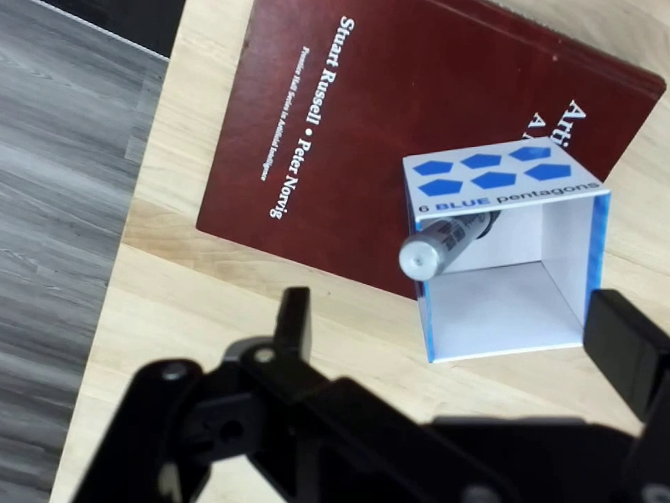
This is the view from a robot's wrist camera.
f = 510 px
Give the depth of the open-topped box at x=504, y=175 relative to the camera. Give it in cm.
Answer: about 27.1 cm
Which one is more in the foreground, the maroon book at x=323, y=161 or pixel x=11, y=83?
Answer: the maroon book at x=323, y=161
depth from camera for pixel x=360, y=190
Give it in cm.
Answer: about 33.5 cm
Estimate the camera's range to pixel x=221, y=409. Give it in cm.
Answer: about 11.1 cm
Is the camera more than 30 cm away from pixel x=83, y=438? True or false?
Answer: true
